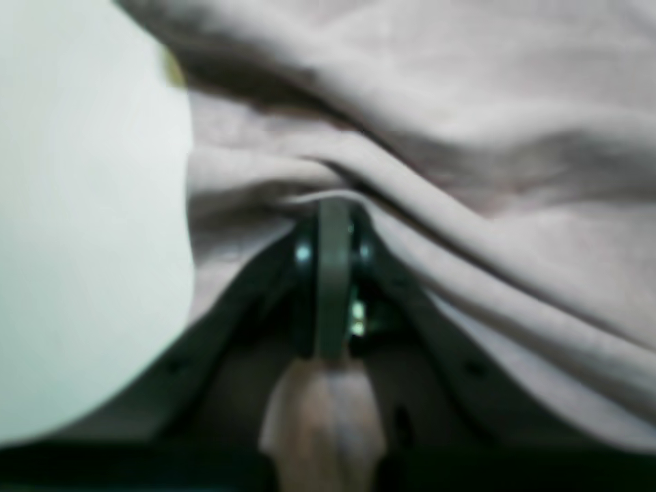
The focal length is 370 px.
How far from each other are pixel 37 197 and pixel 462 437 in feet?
0.47

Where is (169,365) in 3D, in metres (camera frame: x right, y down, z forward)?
(-0.027, 0.020, 0.062)

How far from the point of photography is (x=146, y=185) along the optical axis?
0.12 m

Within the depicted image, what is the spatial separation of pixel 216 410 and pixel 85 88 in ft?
0.37

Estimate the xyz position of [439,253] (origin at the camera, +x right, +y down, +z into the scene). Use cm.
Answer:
(3.5, 0.3, 11.8)

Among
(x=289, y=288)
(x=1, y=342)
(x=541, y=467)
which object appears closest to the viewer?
(x=541, y=467)

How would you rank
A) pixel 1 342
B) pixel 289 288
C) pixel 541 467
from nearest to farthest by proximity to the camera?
pixel 541 467
pixel 289 288
pixel 1 342

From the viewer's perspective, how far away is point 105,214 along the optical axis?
0.388ft

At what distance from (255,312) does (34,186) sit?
0.325 feet

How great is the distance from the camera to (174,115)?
4.55 inches

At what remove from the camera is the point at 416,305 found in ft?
0.26

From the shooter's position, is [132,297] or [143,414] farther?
[132,297]

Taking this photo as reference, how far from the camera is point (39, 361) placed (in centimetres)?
12.4

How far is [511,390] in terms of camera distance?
0.198ft

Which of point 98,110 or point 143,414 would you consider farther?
point 98,110

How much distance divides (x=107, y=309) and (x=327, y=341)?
0.242ft

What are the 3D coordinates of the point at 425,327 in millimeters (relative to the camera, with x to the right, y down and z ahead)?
(19, 16, 73)

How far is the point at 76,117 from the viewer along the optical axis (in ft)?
0.39

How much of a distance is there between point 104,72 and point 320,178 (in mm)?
76

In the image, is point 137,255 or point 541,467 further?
point 137,255

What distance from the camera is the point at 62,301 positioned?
0.12 meters

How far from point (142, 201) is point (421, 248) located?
89 millimetres

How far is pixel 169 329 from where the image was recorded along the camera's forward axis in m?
0.12
